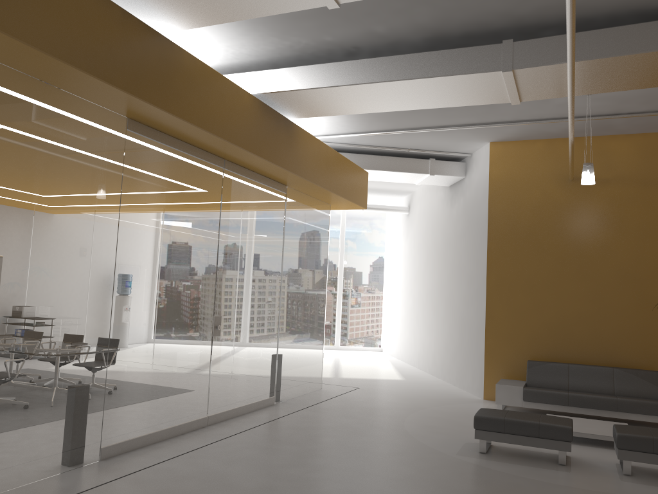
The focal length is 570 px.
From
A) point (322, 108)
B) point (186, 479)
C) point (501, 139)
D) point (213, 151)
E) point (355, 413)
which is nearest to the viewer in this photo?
point (186, 479)

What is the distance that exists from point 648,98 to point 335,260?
36.7 feet

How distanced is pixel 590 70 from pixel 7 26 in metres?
5.19

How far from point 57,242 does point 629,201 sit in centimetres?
840

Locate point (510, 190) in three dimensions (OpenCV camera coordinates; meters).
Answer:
(3.16, -0.99, 9.93)

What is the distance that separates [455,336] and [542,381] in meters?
2.52

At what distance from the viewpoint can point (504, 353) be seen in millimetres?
9701

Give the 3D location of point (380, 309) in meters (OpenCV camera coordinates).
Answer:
(1.62, 1.94, 17.85)

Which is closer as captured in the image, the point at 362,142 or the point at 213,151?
the point at 213,151

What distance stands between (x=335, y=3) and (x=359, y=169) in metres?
5.52

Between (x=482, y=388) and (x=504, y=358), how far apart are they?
25.4 inches

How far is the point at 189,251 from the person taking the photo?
6.55 m

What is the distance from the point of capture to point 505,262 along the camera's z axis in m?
9.85

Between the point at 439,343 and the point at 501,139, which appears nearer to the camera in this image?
the point at 501,139

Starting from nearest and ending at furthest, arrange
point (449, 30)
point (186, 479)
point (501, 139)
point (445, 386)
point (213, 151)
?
point (186, 479)
point (449, 30)
point (213, 151)
point (501, 139)
point (445, 386)

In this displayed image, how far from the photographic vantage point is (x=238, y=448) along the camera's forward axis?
19.7ft

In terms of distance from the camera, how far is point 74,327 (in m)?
5.03

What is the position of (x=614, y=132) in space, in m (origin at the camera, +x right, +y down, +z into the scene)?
(4.63, -1.86, 9.23)

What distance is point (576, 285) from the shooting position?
937 centimetres

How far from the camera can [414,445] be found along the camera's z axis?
6.45 metres

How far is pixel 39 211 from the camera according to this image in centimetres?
468

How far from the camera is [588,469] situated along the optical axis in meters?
5.81

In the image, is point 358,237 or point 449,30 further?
point 358,237
